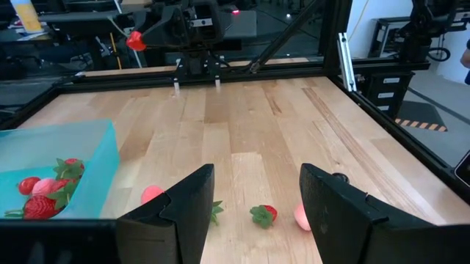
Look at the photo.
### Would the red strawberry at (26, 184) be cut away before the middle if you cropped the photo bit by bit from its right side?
no

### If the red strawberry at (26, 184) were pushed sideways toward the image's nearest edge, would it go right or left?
left

